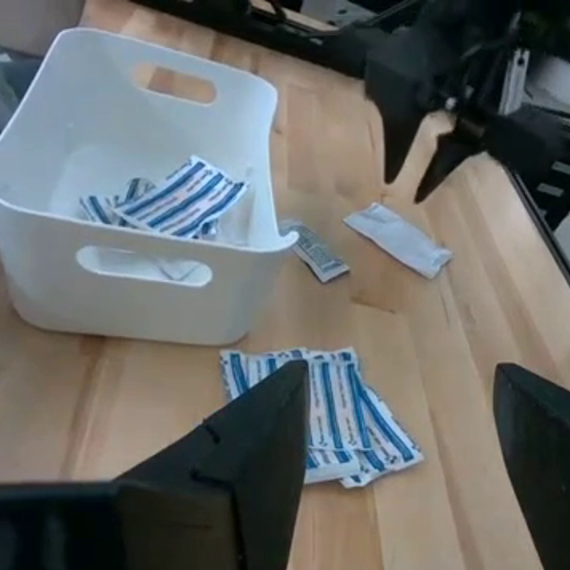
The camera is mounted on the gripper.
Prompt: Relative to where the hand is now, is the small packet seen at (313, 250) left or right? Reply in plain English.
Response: For alignment with the small packet seen at (313, 250), the direction of travel is left.

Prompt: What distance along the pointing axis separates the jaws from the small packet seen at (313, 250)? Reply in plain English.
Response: Ignoring sideways offset, the small packet seen at (313, 250) is ahead of the fingertips along the approach axis by 0.274 m.

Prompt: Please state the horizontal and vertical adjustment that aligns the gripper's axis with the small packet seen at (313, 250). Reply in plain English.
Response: To center the small packet seen at (313, 250) on the tool axis, the gripper moves 0.045 m to the left and 0.046 m down.

